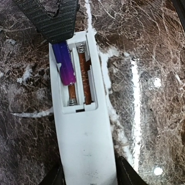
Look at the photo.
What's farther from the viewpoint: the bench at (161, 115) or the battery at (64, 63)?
the bench

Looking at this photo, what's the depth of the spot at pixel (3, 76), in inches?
about 4 inches

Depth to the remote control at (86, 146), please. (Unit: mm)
about 78 millimetres

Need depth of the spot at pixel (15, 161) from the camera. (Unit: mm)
about 94 millimetres

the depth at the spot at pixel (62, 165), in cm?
about 8 centimetres

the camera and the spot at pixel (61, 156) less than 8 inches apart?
yes

